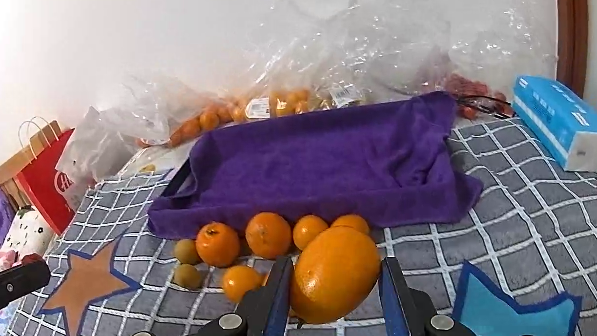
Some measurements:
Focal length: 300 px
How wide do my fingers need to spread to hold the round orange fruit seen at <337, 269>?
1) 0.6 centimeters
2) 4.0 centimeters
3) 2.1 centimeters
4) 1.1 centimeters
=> 2) 4.0 centimeters
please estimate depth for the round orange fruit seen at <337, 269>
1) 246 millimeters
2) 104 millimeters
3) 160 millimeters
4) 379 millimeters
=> 2) 104 millimeters
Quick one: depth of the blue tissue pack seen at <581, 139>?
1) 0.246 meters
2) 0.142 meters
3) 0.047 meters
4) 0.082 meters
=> 1) 0.246 meters
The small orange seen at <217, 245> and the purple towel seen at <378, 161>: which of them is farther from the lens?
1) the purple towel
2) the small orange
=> 1) the purple towel
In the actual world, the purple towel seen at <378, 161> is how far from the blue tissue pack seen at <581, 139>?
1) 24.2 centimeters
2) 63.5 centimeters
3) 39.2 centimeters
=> 1) 24.2 centimeters
